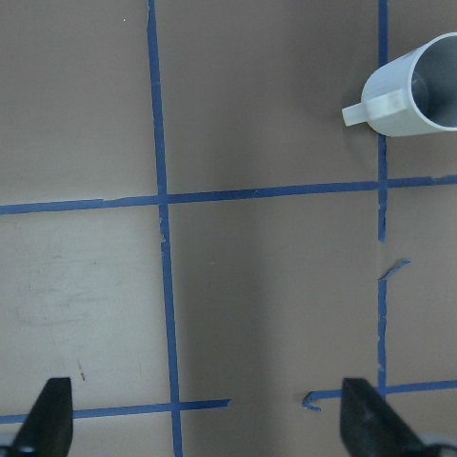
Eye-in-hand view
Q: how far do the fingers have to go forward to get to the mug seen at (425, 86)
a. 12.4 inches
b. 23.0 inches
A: a.
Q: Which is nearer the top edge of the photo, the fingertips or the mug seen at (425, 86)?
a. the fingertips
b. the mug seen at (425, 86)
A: b.
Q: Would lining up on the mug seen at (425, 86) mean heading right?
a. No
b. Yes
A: b.
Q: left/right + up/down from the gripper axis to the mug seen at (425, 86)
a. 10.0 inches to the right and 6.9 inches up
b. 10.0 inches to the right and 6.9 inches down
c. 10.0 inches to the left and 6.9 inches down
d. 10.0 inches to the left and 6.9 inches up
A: a.
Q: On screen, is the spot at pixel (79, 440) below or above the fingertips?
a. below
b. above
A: a.
